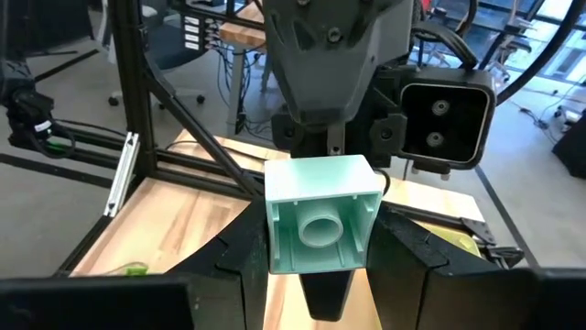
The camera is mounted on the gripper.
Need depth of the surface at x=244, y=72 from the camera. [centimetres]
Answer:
156 cm
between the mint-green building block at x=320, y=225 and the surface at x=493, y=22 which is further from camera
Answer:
The surface at x=493, y=22
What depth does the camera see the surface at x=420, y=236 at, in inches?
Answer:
3 in
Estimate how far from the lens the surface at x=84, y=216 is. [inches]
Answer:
57 in
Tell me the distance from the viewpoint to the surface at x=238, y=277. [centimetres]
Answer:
6 cm
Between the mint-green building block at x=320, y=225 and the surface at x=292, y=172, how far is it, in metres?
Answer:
0.02 m
